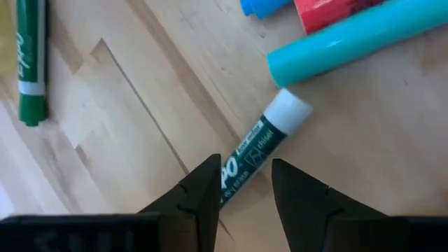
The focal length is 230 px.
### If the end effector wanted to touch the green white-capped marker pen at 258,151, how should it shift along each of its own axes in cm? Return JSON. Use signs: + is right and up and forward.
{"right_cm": 0.7, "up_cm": 0.3, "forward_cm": 1.1}

